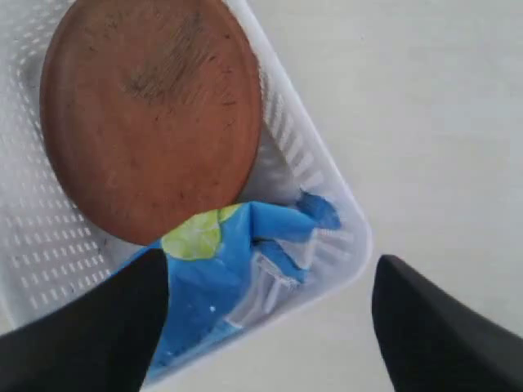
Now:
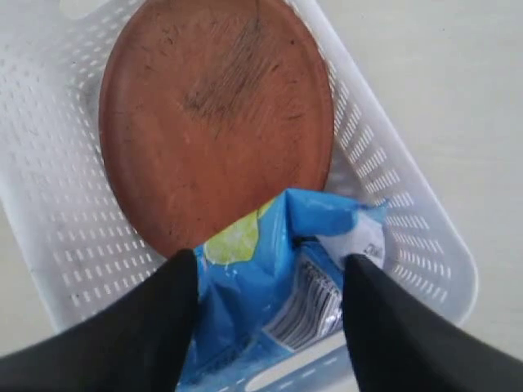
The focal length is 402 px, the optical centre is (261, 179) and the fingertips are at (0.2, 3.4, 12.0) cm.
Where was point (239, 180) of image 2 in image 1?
[176, 159]
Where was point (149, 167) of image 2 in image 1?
[90, 143]
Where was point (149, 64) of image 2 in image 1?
[92, 46]
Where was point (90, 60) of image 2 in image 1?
[32, 37]
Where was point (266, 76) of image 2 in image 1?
[204, 65]
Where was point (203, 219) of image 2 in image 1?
[142, 195]
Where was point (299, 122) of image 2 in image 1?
[232, 108]
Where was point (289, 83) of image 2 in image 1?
[224, 73]
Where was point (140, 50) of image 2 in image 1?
[84, 32]
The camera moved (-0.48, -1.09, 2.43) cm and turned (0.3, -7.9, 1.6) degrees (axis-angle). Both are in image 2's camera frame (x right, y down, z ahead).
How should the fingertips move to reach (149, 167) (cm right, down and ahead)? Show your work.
In image 1: (90, 143)
Lens distortion: small
Corrected for the turn = (90, 143) rotated by (-0.3, 7.9, -1.6) degrees = (151, 151)
Parallax in y = 151 − 167 = -16 px
Pixels from centre = 151 − 179 = -28 px
Depth = (focal length × move down − pixels from centre × move ahead) / parallax = (402 × (-1.09) − (-28) × 2.43) / (-16) = (-438.18 − (-68.04)) / (-16) = -370.14 / (-16) = 23.1 cm
Right of the camera = (x − centre x) × depth / focal length = (149 − 261) × 23.1 / 402 = -6.4 cm
Down from the camera = (y − centre y) × depth / focal length = (167 − 179) × 23.1 / 402 = -0.7 cm
From the fingertips = (right, down, depth) − fingertips = (-6.4, -0.7, 23.1) − (0.2, 3.4, 12.0) = (-6.6, -4.1, 11.1) cm
Between the fingers? no
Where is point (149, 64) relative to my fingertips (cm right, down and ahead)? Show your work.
In image 1: (92, 46)
Lens distortion: small
Corrected for the turn = (92, 46) rotated by (-0.3, 7.9, -1.6) degrees = (151, 58)
Parallax in y = 58 − 64 = -6 px, too small to triangulate
Estimated depth ≈ 22.4 cm
Right of the camera = (x − centre x) × depth / focal length = (149 − 261) × 22.4 / 402 = -6.2 cm
Down from the camera = (y − centre y) × depth / focal length = (64 − 179) × 22.4 / 402 = -6.4 cm
From the fingertips = (right, down, depth) − fingertips = (-6.2, -6.4, 22.4) − (0.2, 3.4, 12.0) = (-6.4, -9.8, 10.4) cm
Between the fingers? no
